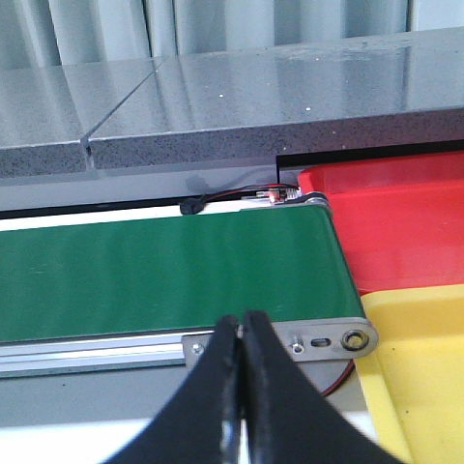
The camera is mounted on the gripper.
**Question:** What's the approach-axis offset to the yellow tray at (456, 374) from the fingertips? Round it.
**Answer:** about 17cm

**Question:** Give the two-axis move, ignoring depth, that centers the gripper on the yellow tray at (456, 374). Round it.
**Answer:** right by 14cm; down by 14cm

